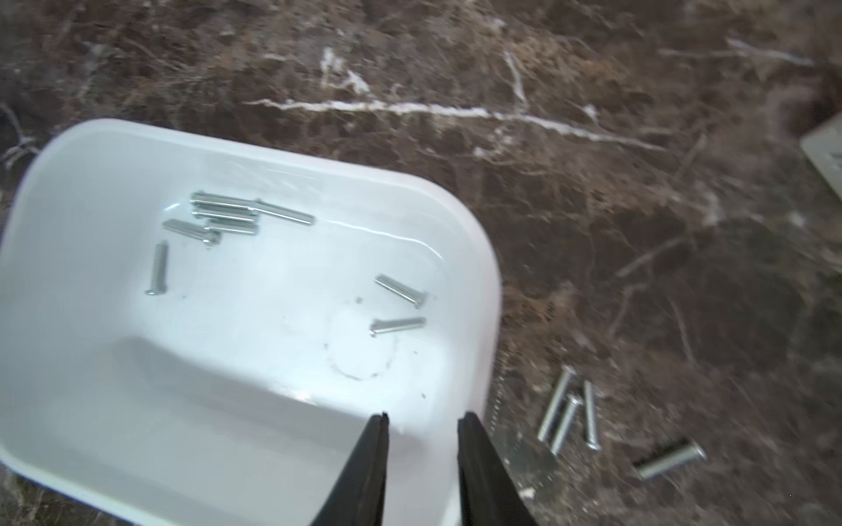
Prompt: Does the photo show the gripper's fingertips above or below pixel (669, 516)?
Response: Above.

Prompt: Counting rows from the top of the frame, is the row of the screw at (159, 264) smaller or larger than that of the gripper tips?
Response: Smaller.

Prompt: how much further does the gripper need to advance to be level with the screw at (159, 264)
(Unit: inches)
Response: 4.7 inches.

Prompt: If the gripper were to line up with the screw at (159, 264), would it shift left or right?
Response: Left.

